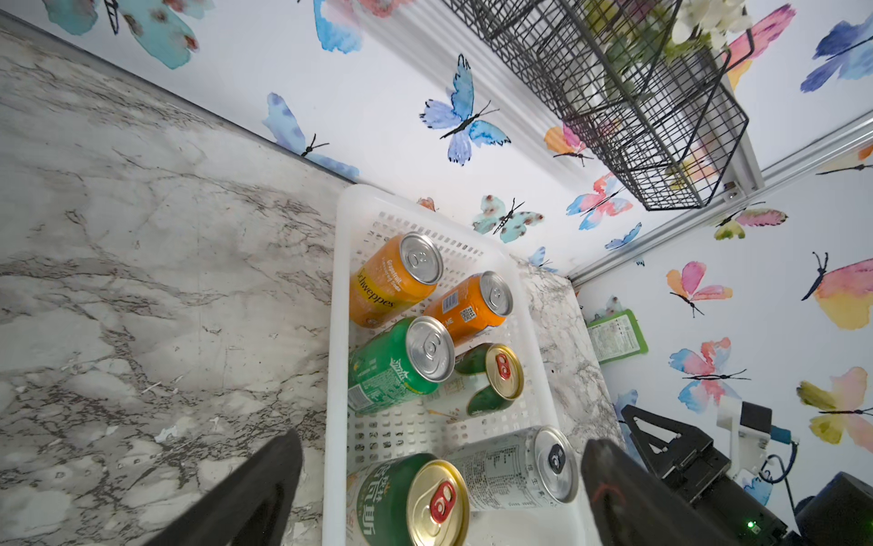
<question>sideways and vertical correction to aim the gripper at the slim silver-white can located at (x=519, y=471)?</question>
<answer>Right 62 millimetres, then down 147 millimetres</answer>
<question>The gold-topped can located at (x=419, y=482) or the bright green can located at (x=398, y=368) — which is the hand nearer to?</question>
<answer>The gold-topped can</answer>
<question>How far across, left or right, is the basket located at (x=368, y=438) from the jaws?</question>
<answer>Left 72 millimetres</answer>
